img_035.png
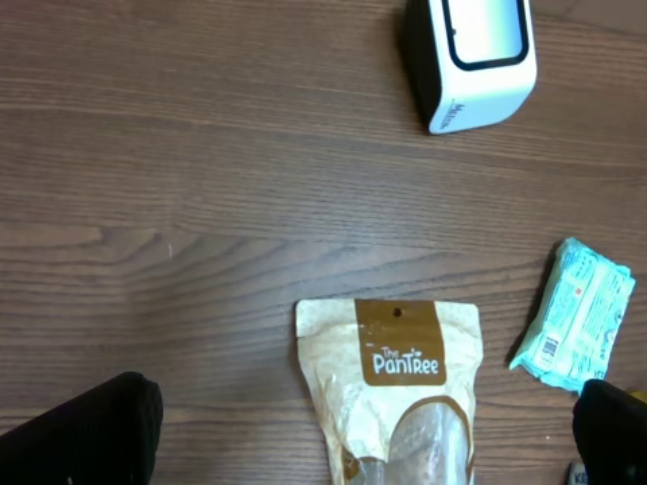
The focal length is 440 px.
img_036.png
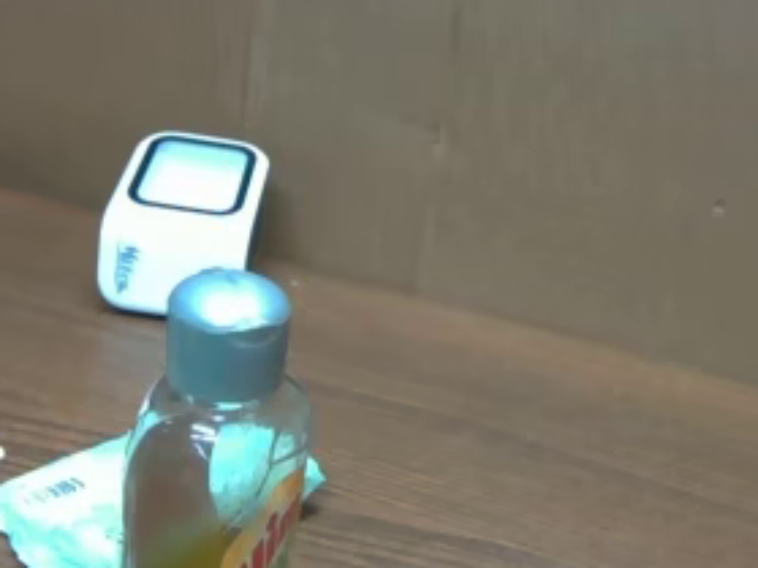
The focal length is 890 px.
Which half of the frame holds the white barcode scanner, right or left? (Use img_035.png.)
Right

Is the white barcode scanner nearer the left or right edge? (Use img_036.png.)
Left

